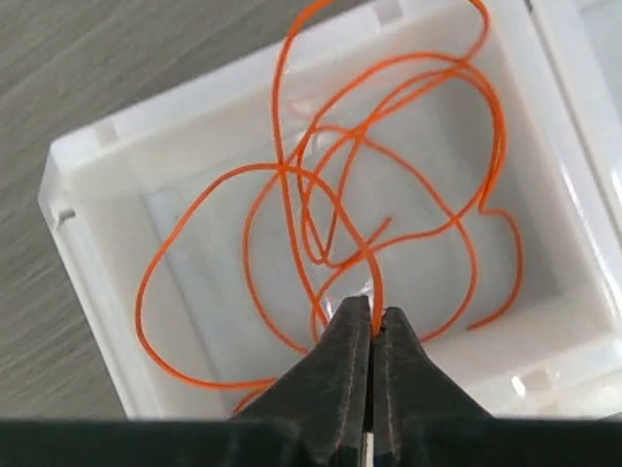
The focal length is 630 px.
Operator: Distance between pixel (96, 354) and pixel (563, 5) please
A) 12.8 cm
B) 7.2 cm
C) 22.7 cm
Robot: C)
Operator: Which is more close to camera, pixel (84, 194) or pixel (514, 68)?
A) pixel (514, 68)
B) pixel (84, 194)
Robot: A)
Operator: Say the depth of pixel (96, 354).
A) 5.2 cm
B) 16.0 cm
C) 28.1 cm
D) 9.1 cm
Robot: C)
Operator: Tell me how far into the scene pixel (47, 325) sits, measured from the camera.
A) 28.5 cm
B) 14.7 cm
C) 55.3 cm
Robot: A)
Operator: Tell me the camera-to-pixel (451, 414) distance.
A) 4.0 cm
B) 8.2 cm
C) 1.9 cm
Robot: B)
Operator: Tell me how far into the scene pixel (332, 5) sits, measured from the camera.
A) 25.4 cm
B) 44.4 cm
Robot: A)
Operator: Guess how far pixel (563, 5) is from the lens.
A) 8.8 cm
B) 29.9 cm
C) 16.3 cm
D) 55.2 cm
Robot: C)
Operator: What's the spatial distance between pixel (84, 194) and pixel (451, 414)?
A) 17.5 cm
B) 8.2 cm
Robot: A)
